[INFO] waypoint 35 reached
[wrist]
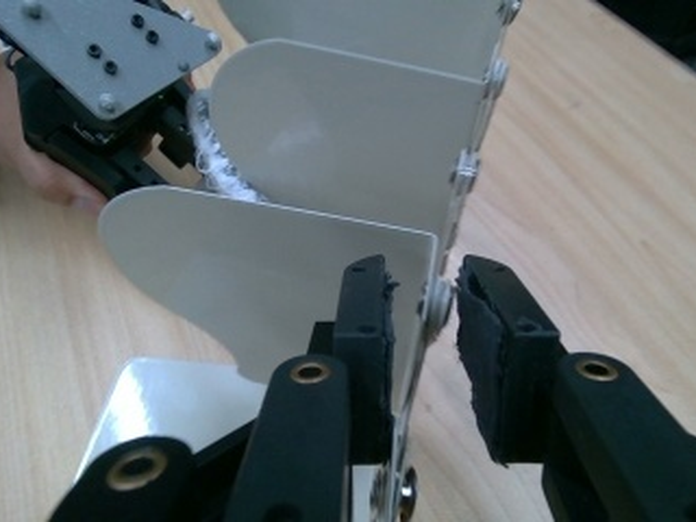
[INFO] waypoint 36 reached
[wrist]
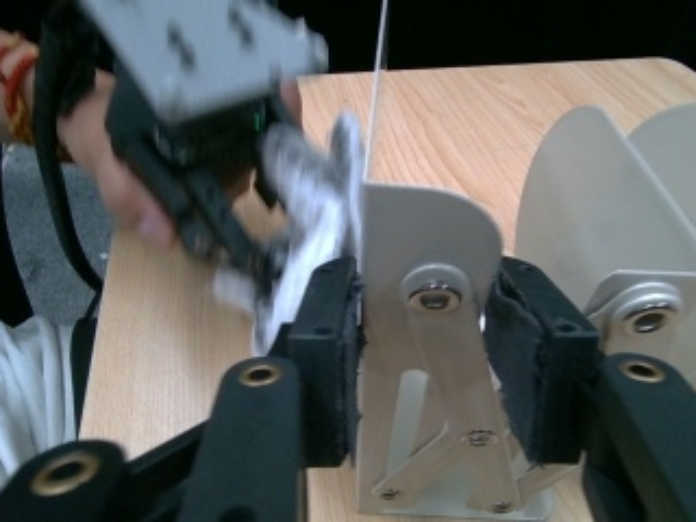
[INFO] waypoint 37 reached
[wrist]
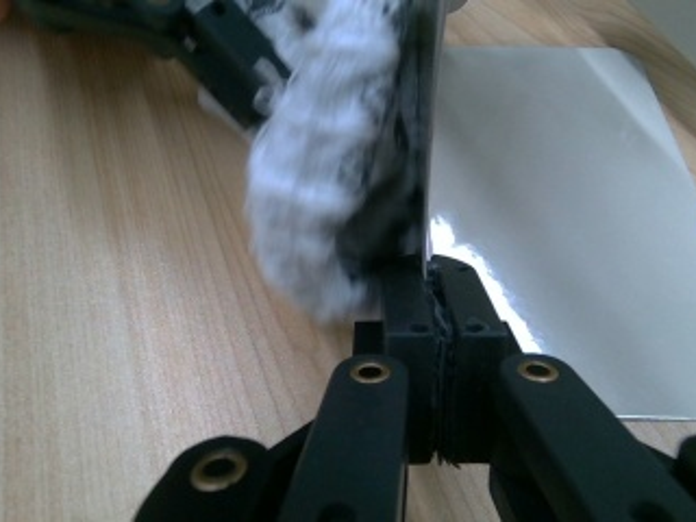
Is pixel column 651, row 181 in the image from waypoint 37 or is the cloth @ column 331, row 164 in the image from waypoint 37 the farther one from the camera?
pixel column 651, row 181 in the image from waypoint 37

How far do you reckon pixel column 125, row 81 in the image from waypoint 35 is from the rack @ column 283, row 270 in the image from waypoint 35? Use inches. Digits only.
4.3

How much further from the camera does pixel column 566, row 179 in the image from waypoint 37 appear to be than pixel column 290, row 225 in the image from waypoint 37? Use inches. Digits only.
2.1

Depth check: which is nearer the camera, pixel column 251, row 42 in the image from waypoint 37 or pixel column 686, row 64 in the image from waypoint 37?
pixel column 251, row 42 in the image from waypoint 37

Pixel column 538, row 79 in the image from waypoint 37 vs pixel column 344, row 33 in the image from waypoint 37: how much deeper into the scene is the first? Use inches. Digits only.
3.5

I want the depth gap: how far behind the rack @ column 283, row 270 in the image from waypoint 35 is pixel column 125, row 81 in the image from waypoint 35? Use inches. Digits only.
1.9

